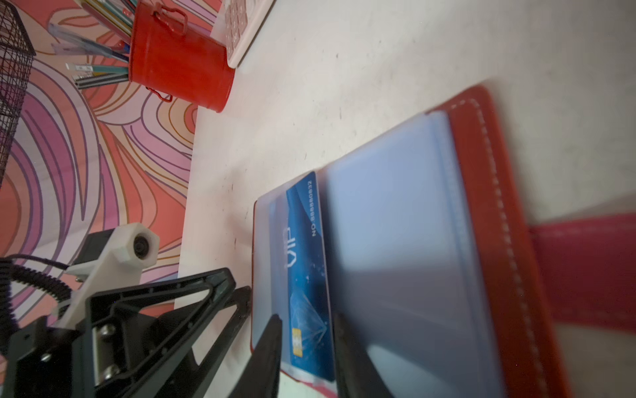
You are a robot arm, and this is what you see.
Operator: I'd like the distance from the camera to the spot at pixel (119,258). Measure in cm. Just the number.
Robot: 17.6
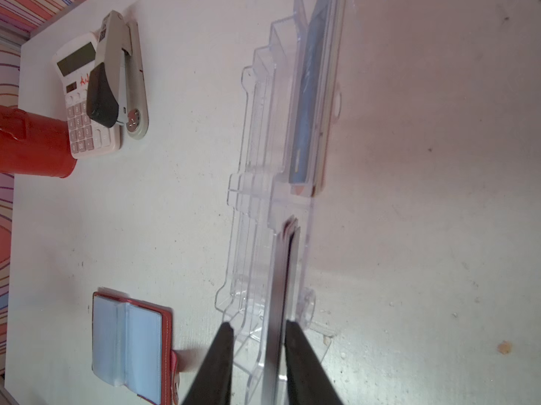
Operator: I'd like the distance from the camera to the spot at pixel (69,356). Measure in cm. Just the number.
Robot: 39.0
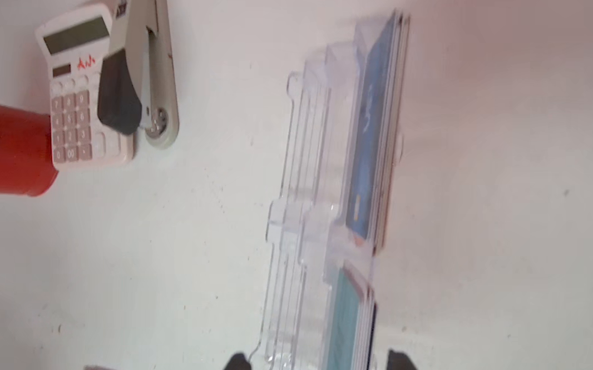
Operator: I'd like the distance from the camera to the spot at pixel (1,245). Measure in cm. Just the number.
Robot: 47.8
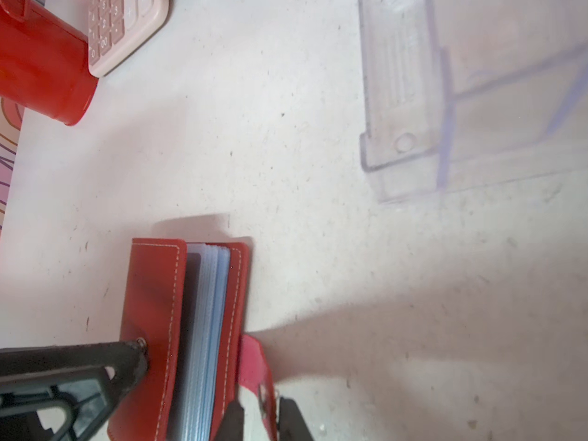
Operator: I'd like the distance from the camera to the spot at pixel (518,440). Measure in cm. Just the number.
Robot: 9.2
